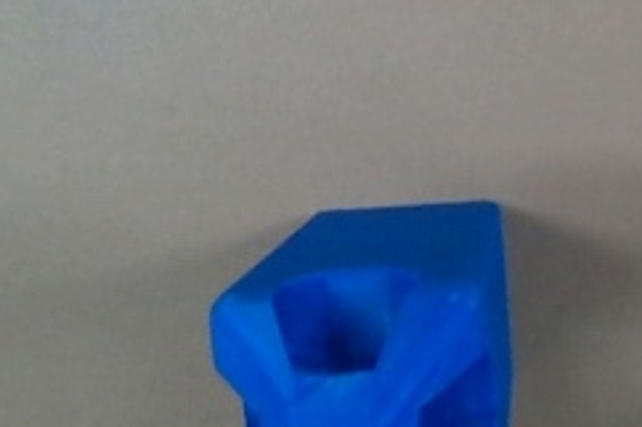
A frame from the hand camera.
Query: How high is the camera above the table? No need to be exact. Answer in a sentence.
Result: The camera is at 241 mm.
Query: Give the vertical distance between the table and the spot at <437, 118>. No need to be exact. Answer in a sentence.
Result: It's 0 mm up.
